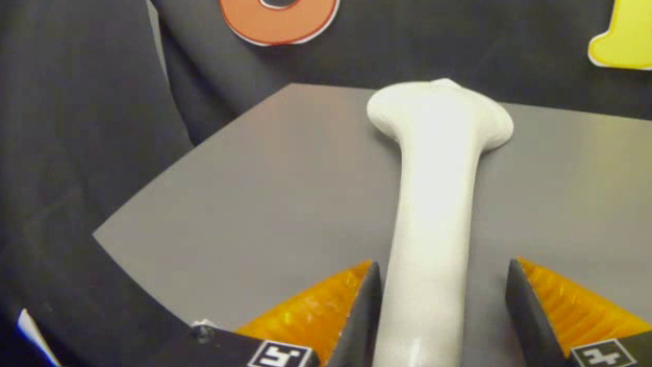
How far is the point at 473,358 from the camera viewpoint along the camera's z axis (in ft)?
0.361

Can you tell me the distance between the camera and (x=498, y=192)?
17.7 cm

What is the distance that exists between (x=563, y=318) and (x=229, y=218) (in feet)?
0.608

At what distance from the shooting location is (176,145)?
726 millimetres

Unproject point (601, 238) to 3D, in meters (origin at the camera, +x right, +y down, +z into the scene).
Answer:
(0.135, 0.040, 0.128)

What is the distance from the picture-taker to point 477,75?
1.345ft

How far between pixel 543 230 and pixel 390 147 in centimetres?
12.4

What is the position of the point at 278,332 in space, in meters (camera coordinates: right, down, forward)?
(-0.019, 0.053, 0.096)

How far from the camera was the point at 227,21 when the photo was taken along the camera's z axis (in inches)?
21.12

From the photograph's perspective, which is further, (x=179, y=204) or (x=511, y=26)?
(x=511, y=26)

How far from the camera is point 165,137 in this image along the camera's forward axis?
0.696 metres

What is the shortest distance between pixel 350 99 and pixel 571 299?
0.265 meters

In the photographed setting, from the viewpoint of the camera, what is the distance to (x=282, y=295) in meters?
0.158

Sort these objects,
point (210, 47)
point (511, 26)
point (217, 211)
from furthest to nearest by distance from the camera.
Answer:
point (210, 47) > point (511, 26) > point (217, 211)

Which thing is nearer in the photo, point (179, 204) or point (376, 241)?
point (376, 241)

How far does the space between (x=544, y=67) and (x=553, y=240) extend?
34.3cm

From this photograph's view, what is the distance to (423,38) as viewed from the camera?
0.409m
